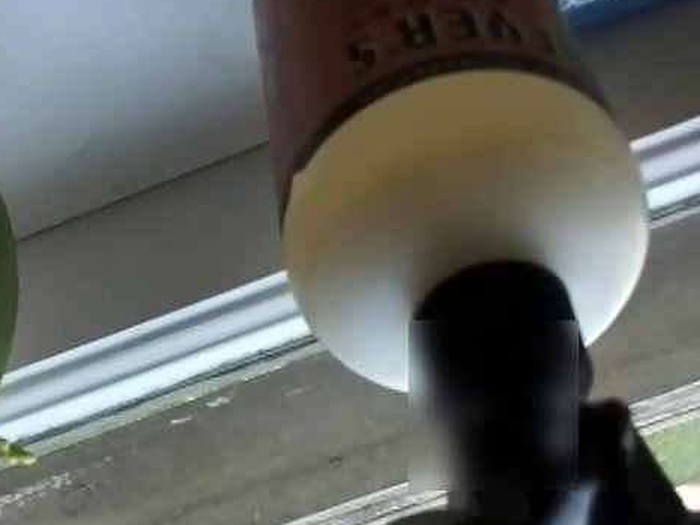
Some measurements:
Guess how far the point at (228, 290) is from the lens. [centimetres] 31.4cm, roughly.
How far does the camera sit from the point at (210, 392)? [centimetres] Its depth is about 33.1cm.
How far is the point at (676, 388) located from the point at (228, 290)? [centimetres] Looks like 17.8cm.
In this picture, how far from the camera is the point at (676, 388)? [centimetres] It's about 39.6cm away.
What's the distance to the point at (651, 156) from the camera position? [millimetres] About 302mm from the camera.
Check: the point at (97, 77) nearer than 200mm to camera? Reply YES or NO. NO
